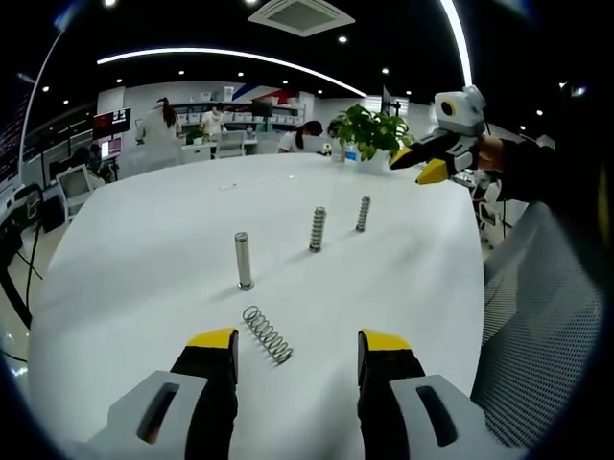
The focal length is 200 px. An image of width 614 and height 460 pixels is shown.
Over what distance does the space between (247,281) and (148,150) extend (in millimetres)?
1207

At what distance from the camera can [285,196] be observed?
0.46m

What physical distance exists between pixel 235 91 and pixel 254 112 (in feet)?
6.73

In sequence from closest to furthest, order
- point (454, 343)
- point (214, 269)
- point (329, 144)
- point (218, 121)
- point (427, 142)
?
point (454, 343)
point (214, 269)
point (427, 142)
point (329, 144)
point (218, 121)

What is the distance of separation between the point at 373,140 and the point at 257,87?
6.03 meters

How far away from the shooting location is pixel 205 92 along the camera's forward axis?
399.6 cm

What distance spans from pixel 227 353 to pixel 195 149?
300.4 cm

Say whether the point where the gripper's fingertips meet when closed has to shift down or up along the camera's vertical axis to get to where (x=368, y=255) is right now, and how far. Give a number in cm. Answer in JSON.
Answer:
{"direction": "up", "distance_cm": 3.5}

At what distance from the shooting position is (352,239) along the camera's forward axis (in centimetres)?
30.4

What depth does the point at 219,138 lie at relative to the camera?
2580mm

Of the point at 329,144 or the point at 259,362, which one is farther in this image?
the point at 329,144

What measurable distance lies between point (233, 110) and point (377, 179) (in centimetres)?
542.2

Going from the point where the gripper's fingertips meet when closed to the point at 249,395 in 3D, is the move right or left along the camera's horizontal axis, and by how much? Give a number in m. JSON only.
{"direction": "left", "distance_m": 0.038}

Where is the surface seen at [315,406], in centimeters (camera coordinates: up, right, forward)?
(-11.0, 0.8, 9.8)

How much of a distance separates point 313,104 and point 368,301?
24.946ft

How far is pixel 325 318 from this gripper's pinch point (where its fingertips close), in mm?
58

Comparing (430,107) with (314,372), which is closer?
(314,372)

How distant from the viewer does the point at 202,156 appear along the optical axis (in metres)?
2.46

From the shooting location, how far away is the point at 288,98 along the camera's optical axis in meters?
5.57

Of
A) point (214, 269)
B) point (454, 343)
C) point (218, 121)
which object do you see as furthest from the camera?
point (218, 121)

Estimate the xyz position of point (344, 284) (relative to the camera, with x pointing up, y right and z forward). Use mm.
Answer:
(-49, 46, 212)

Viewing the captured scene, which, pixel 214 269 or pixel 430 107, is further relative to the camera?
pixel 430 107

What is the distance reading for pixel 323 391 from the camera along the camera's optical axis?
0.11 metres

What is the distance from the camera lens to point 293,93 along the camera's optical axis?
556.0 centimetres

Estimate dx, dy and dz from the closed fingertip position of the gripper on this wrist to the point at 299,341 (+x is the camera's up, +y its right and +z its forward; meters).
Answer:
(-0.023, -0.005, 0.031)

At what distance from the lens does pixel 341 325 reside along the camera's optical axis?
16.3cm

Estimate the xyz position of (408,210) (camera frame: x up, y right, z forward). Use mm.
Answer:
(71, 270, 464)
